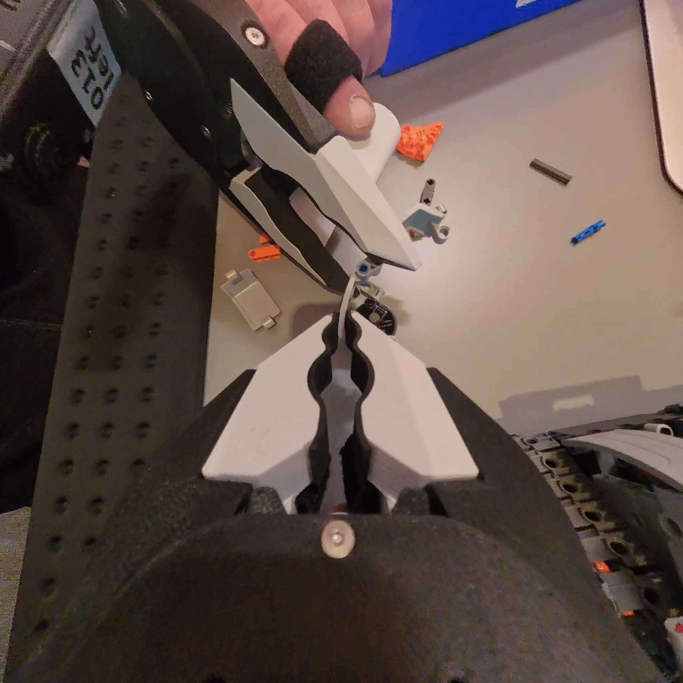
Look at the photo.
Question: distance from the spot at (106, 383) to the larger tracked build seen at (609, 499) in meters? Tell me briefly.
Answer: About 0.278 m, straight-line.

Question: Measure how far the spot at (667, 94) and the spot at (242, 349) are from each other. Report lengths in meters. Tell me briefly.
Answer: About 0.379 m, straight-line.

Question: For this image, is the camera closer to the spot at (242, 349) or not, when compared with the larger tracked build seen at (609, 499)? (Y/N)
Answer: N

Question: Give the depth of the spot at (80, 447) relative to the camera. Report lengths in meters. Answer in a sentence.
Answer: It's about 0.178 m away.

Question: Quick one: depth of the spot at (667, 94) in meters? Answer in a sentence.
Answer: I'd say 0.221 m.

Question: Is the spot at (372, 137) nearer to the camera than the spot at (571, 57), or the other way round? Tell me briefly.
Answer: The spot at (372, 137), by the look of it.

